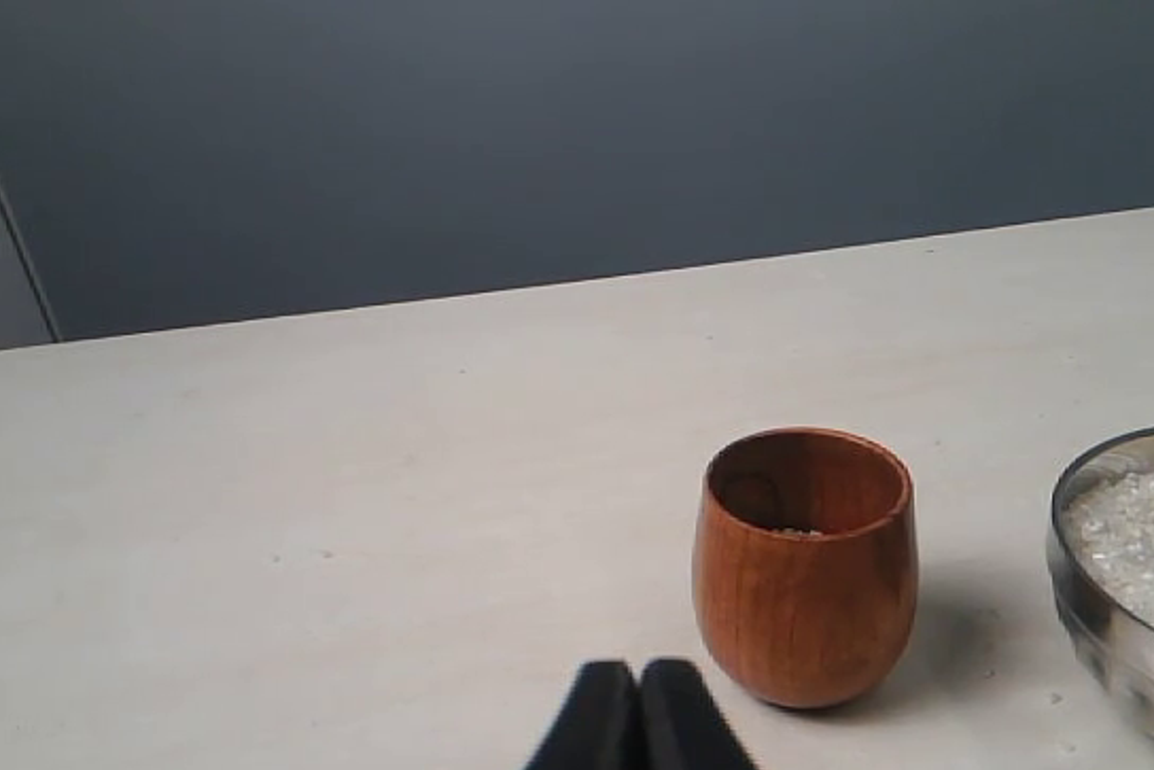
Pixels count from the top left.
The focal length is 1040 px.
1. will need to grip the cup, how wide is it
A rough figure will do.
~72 millimetres
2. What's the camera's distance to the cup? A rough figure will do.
~311 millimetres
